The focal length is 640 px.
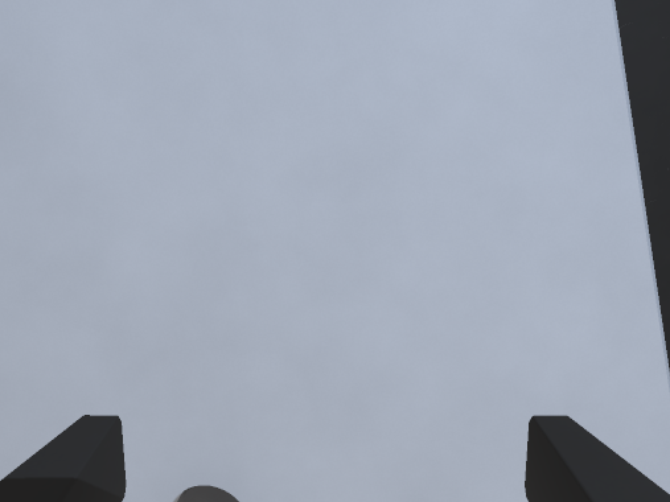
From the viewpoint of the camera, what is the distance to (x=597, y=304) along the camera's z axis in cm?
25.9

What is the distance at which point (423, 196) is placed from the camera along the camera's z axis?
0.25 meters

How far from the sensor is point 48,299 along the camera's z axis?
26.3 centimetres

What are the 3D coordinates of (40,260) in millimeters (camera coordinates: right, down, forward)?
(-121, 4, 260)

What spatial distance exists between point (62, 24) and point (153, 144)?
5.6 cm

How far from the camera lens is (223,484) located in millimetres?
278

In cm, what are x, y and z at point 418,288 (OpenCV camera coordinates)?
(3.3, 1.5, 25.9)

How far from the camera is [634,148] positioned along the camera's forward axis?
0.813 ft

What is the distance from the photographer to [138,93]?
245 millimetres

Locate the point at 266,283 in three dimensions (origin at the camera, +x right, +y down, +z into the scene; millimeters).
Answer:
(-28, 13, 260)

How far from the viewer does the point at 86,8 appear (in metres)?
0.24

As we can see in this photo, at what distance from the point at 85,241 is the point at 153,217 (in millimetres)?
30

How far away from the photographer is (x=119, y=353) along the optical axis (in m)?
0.27

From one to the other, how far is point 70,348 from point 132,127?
0.316 ft

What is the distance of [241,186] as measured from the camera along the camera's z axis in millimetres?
252

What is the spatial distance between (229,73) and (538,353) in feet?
0.54
